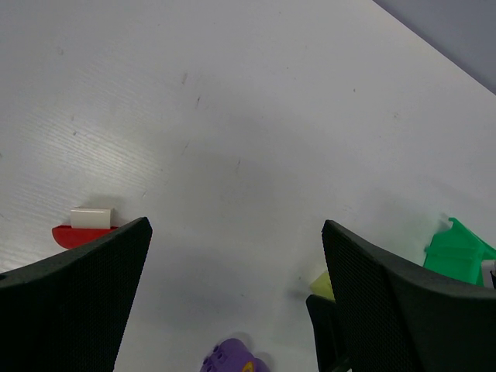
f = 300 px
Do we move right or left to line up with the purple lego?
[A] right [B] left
[B]
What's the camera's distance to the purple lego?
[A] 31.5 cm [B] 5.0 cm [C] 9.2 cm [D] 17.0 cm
[A]
